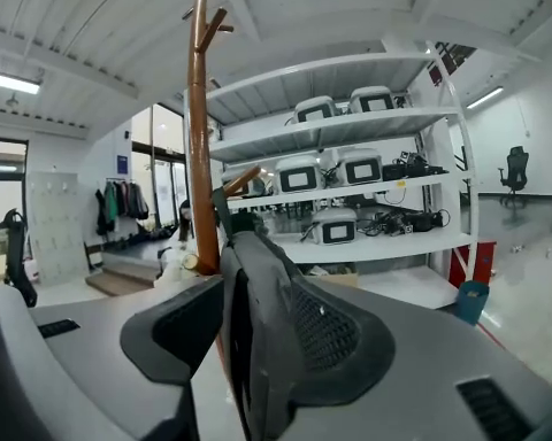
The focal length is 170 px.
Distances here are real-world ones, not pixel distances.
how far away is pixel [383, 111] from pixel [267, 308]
118.3 cm
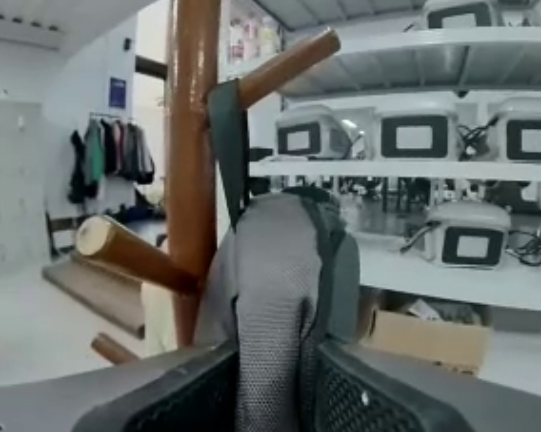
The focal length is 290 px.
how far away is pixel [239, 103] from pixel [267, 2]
148.4 cm
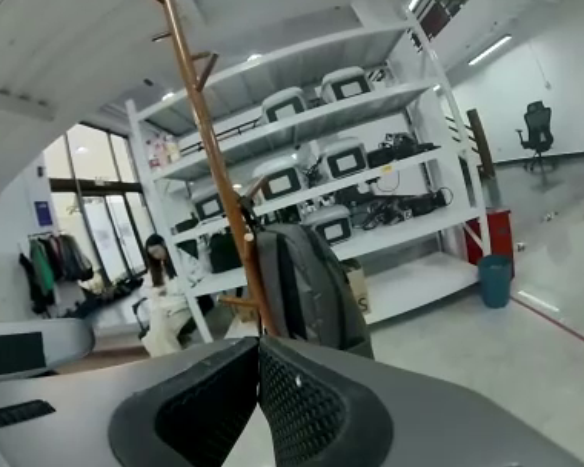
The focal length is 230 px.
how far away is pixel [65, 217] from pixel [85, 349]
551.2 cm
